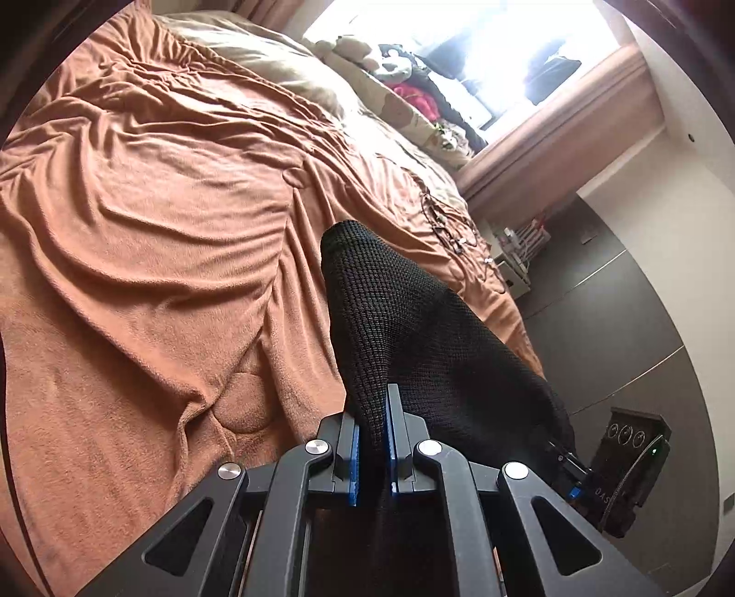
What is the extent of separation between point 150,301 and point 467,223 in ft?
3.134

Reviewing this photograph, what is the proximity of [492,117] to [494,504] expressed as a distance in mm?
2582

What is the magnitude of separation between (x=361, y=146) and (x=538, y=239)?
1366mm

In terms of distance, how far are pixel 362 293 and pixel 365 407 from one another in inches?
2.08

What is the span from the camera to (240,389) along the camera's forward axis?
0.687 ft

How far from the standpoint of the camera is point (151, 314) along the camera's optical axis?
181 millimetres

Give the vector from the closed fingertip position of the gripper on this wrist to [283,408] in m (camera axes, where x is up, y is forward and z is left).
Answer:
(-0.039, 0.087, 0.071)

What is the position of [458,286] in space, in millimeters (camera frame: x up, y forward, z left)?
(68, 581, -191)

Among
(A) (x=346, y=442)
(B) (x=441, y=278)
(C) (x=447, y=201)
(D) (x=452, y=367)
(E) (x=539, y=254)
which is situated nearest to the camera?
(A) (x=346, y=442)

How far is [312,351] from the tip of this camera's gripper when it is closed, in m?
0.145

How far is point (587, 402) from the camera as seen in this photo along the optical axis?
112.6cm

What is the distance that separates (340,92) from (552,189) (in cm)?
143.7

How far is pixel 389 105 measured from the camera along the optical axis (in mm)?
1130

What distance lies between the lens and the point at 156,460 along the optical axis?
0.437 ft

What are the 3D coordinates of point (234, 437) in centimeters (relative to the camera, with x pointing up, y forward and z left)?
(-9.2, 18.6, 10.4)

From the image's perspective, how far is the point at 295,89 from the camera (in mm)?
560

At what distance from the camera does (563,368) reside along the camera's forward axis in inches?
51.08

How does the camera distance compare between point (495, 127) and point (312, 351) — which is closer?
point (312, 351)

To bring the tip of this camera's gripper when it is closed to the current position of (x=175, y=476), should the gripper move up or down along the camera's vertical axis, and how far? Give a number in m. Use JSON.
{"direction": "down", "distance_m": 0.072}

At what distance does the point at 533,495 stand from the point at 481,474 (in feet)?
0.062

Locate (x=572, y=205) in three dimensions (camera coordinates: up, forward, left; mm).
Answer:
(787, 1456, -1406)

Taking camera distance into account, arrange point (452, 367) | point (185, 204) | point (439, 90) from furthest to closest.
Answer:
point (439, 90) > point (185, 204) > point (452, 367)

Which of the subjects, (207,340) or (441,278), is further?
(441,278)

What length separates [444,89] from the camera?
4.218 ft

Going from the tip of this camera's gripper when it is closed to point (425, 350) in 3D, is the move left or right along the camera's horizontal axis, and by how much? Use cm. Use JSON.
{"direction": "right", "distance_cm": 3.0}

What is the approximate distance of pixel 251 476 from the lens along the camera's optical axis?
0.068 meters

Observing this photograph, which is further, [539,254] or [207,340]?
[539,254]
